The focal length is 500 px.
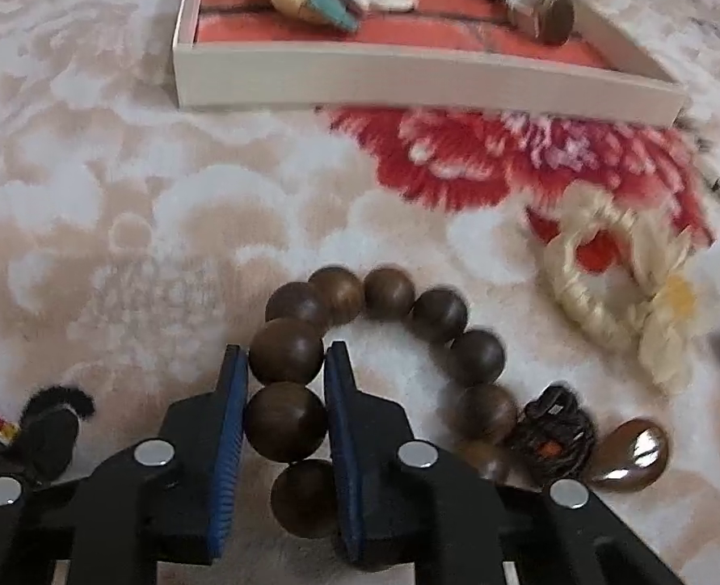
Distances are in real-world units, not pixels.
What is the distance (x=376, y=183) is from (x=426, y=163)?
0.100 ft

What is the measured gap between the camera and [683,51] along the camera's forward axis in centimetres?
40.3

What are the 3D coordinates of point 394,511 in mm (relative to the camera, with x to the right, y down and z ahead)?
(6, 34, 73)

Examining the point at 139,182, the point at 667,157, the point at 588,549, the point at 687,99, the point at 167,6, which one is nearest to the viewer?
the point at 588,549

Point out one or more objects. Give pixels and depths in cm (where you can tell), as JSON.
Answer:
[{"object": "cream flower hair tie", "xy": [616, 289]}, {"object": "white tray", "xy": [414, 91], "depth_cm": 24.1}, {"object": "brown wooden bead bracelet", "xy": [439, 313]}]

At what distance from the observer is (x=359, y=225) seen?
19.7 cm

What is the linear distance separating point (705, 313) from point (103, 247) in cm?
26.4

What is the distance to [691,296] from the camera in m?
0.170

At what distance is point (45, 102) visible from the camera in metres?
0.214

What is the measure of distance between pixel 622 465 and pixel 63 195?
23.3 centimetres

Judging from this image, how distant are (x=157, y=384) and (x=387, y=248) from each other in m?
0.098

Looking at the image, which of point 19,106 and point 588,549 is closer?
point 588,549

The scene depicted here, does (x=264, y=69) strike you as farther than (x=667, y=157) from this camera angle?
No

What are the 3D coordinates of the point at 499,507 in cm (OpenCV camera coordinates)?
(2.2, 3.3, 7.0)

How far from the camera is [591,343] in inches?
6.99

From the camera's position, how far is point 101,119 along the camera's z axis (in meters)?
0.209

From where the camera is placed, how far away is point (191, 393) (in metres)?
0.143

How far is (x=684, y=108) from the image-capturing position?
32.8 centimetres
